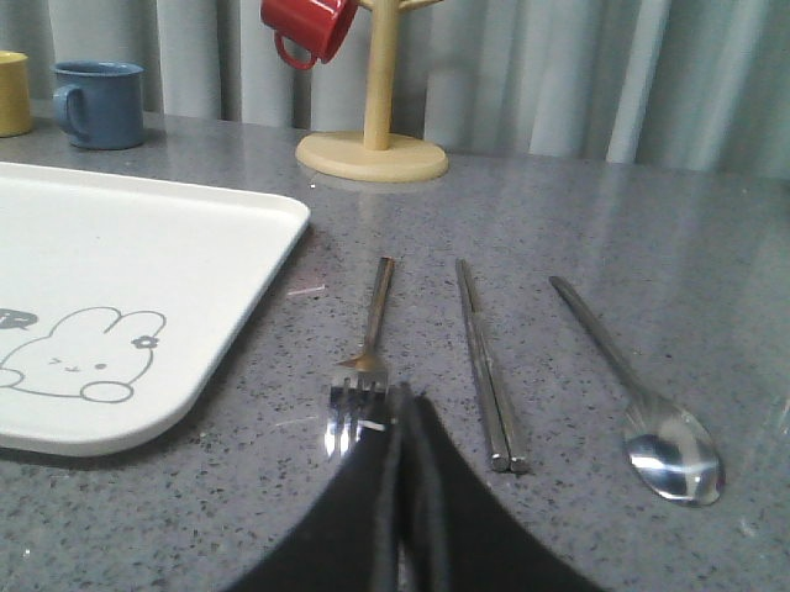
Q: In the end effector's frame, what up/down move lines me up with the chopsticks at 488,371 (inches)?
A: down: 2.7 in
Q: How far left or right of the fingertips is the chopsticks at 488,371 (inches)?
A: right: 1.6 in
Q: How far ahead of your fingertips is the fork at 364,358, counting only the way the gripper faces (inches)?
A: around 5.9 in
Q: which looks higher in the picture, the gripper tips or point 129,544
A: the gripper tips
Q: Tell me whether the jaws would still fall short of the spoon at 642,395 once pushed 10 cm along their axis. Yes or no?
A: yes
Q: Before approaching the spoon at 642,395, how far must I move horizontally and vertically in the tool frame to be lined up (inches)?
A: right: 4.3 in, then down: 3.0 in
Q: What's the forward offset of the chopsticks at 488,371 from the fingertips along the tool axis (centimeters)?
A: around 15.2 cm
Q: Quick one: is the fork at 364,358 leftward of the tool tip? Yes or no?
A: yes
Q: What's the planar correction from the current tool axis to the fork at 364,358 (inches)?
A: left: 0.6 in, then down: 2.4 in
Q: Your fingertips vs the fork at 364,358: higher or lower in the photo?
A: lower
